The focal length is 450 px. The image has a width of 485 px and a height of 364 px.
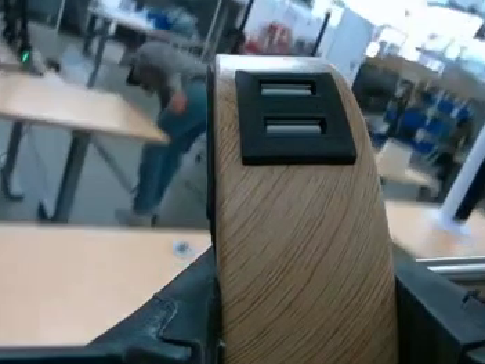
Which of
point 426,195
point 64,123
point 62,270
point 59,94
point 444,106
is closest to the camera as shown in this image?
point 62,270

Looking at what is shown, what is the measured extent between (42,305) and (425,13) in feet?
16.748

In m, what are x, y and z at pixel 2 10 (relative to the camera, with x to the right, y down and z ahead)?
(-1.613, -1.152, 3.065)

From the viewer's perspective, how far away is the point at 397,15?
4.903 metres

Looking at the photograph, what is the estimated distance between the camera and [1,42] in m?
2.963

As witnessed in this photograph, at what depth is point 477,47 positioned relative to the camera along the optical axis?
186.78 inches

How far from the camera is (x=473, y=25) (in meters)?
4.738

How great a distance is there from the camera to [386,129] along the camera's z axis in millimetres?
4820

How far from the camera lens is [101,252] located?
44.33 inches

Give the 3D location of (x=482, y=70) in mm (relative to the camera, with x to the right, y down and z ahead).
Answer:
(2633, -1226, 4744)

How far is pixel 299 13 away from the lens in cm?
433.8

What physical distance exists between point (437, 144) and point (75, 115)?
3.760 metres

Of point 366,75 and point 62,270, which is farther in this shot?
point 366,75

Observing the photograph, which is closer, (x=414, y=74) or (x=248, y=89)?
(x=248, y=89)

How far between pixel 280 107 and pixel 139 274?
3.431 ft

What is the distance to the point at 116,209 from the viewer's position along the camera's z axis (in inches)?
118.44

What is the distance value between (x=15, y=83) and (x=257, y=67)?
2.550 meters
